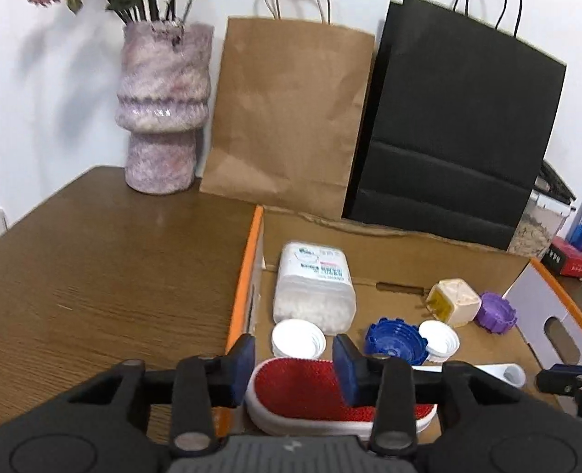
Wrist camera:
**Question:** Which is further into the scene, the cardboard box at (244, 282) or the purple cap at (499, 311)?
**Answer:** the purple cap

**Question:** Looking at this photo, what's the depth of the blue cap at (395, 341)?
**Answer:** roughly 10.2 inches

**Question:** How far is the cardboard box at (244, 282) away from the mottled purple vase at (160, 111)?
**Answer:** roughly 11.4 inches

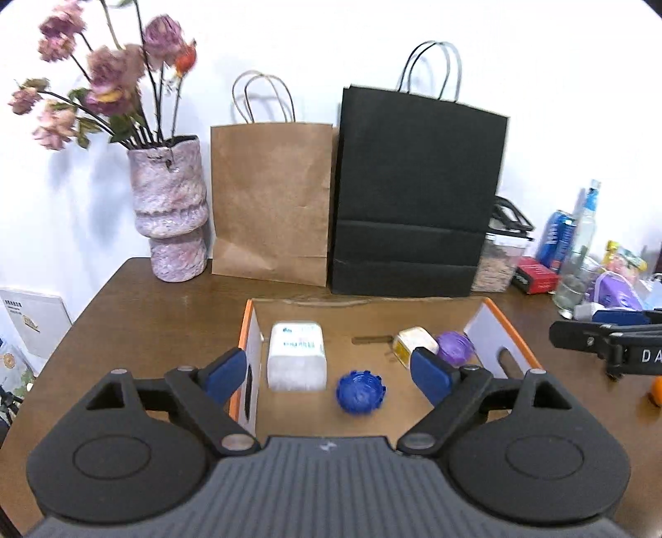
**Question:** Which is further into the scene, the worktop at (165, 306) or the white pack at (296, 356)?
**Answer:** the worktop

**Question:** Looking at this photo, what's the depth of the cardboard box at (372, 306)?
**Answer:** roughly 15.4 inches

**Question:** How far is the white pack at (296, 356) away from the worktop at (165, 306)?
**Answer:** roughly 10.1 inches

